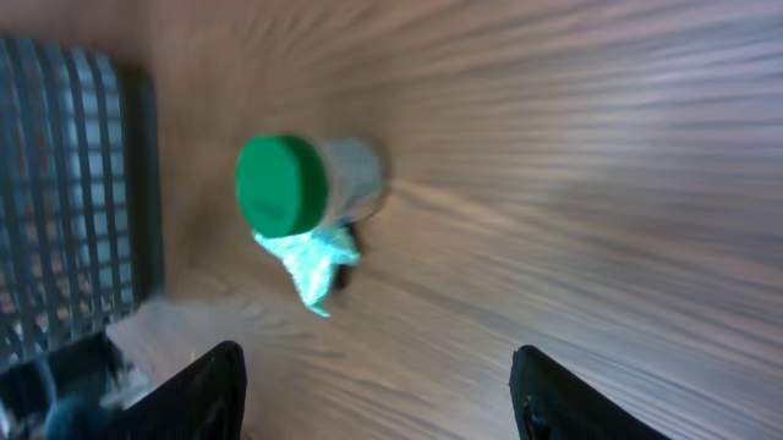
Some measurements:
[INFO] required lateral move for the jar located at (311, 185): Left
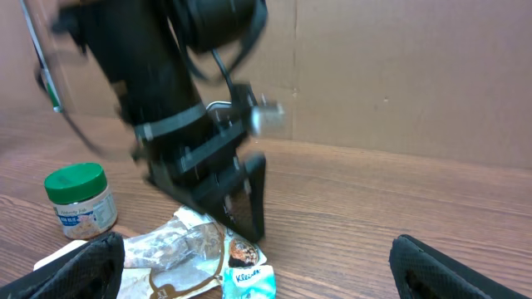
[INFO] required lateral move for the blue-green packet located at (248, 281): Left
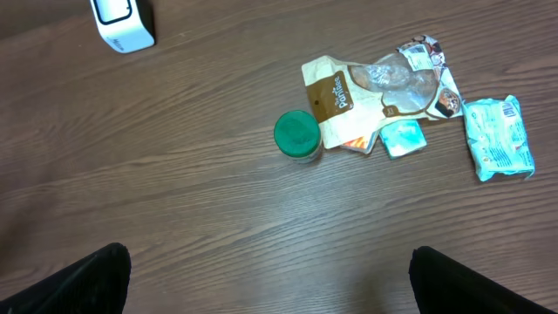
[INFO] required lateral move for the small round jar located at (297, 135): Right
